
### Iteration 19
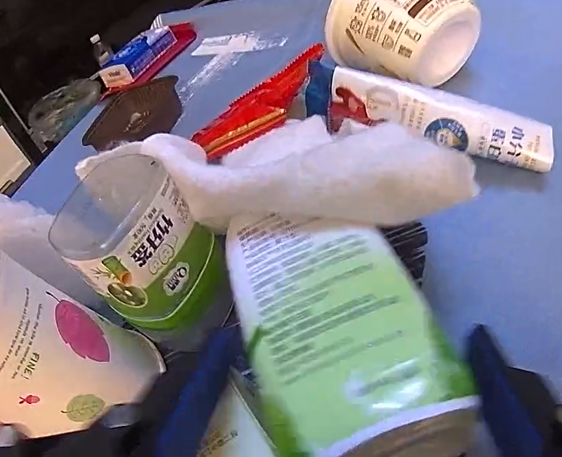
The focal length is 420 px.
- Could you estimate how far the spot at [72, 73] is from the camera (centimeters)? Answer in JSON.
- {"value_cm": 140.3}
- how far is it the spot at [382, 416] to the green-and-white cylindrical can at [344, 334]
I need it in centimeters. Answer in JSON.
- {"value_cm": 2.2}
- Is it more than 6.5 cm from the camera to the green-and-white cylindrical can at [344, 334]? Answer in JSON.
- {"value": true}
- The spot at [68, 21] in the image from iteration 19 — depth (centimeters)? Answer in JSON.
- {"value_cm": 131.7}
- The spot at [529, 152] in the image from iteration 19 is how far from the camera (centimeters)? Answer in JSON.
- {"value_cm": 16.0}

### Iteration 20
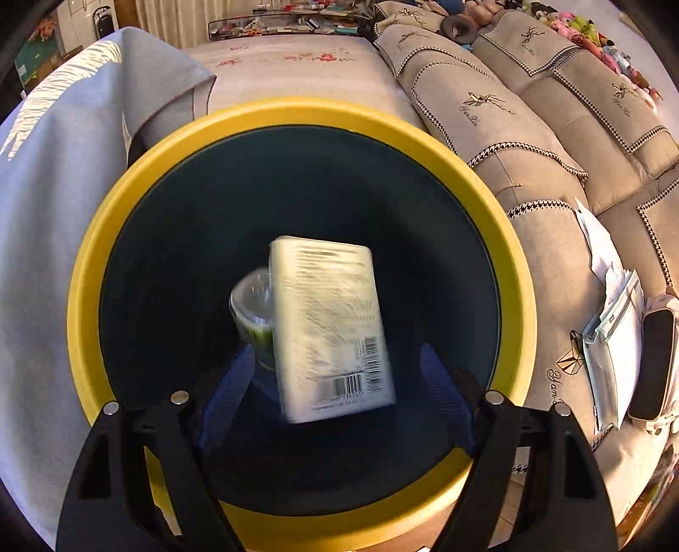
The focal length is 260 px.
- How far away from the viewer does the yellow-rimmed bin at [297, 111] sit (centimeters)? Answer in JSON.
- {"value_cm": 13.4}

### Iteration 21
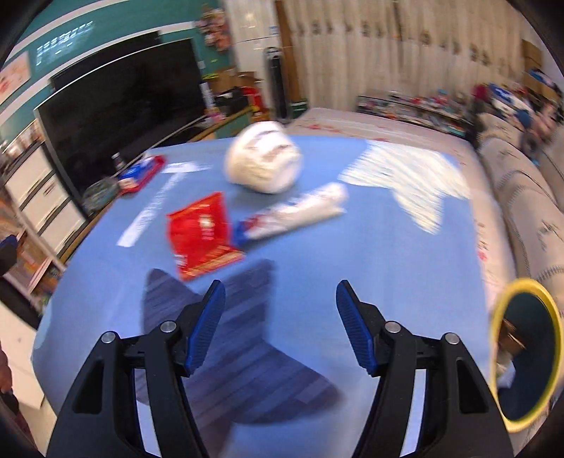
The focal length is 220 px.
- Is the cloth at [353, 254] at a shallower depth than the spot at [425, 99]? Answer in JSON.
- {"value": true}
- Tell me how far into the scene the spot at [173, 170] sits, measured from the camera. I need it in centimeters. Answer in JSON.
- {"value_cm": 37.5}
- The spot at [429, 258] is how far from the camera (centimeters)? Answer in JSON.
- {"value_cm": 17.8}
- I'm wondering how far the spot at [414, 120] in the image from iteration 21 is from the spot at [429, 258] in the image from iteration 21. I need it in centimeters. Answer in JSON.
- {"value_cm": 220.7}
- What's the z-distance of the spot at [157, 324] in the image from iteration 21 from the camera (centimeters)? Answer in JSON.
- {"value_cm": 17.0}

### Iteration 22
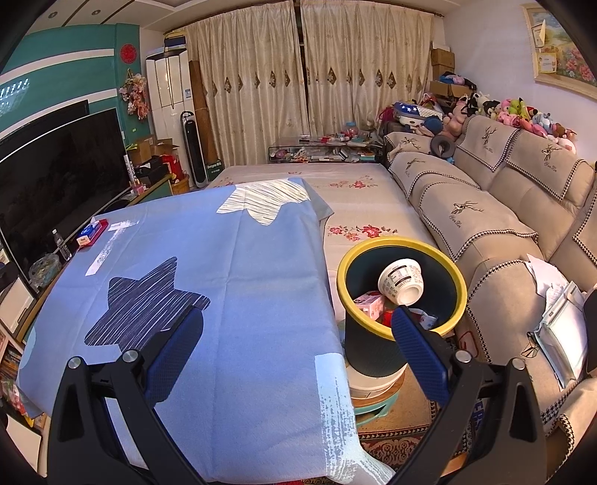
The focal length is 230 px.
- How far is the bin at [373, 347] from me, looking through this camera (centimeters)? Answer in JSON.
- {"value_cm": 34.8}
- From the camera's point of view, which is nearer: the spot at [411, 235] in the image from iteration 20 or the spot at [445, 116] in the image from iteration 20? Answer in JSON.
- {"value": "spot at [411, 235] in the image from iteration 20"}
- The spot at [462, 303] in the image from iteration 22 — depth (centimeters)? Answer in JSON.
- {"value_cm": 28.7}
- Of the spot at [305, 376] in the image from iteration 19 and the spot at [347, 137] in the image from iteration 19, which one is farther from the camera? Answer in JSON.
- {"value": "spot at [347, 137] in the image from iteration 19"}
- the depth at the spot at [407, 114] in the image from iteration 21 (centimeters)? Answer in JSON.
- {"value_cm": 170.5}
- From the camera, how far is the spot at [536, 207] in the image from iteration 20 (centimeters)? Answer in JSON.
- {"value_cm": 44.9}
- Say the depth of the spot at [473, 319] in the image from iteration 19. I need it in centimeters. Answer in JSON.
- {"value_cm": 13.9}
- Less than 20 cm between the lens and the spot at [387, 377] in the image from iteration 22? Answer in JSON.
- {"value": false}
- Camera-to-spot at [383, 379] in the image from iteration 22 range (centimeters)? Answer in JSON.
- {"value_cm": 43.0}
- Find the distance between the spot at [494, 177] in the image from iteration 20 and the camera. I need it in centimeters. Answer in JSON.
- {"value_cm": 54.8}
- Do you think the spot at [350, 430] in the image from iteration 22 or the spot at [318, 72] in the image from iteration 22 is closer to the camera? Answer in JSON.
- {"value": "spot at [350, 430] in the image from iteration 22"}
